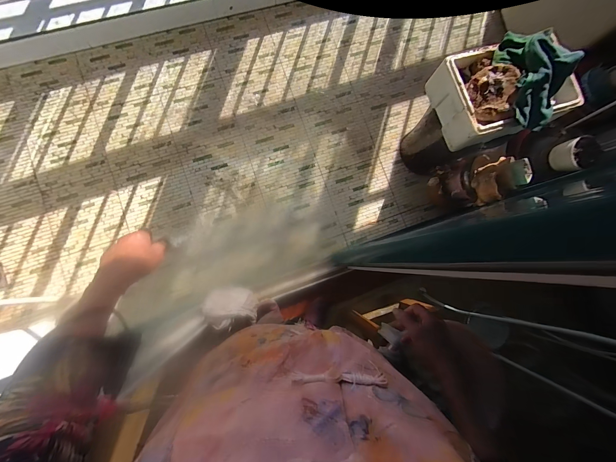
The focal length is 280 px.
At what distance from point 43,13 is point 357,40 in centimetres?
142.2

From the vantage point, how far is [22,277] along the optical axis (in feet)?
3.874

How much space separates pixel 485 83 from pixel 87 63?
166.1cm

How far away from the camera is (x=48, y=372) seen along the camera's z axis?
283mm

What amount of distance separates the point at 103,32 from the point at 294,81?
88.8cm

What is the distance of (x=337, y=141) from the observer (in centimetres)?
137.1

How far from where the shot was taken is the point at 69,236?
1.211 meters

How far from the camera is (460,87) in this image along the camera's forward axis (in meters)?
0.856

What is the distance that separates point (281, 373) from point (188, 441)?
0.340ft

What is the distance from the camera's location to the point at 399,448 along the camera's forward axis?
179mm

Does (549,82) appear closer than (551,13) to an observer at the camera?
Yes

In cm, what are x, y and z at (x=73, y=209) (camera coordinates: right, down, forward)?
(-101.5, -9.2, 121.6)

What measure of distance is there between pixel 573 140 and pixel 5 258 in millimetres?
2298

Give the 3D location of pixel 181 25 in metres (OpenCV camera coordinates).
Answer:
(-0.605, -0.983, 1.338)

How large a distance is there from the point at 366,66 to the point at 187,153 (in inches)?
39.55

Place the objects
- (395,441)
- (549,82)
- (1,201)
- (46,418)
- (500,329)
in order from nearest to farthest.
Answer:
(395,441)
(46,418)
(549,82)
(500,329)
(1,201)

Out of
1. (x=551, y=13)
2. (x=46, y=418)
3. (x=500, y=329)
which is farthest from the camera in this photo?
(x=551, y=13)

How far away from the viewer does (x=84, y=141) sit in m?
1.252

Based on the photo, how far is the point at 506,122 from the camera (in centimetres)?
84.3

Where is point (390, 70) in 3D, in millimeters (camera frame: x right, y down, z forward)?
(425, -832, 1452)

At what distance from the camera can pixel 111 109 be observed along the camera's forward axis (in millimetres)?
1294

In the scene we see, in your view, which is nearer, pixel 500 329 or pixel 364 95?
pixel 500 329

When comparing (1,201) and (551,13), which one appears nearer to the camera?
(1,201)
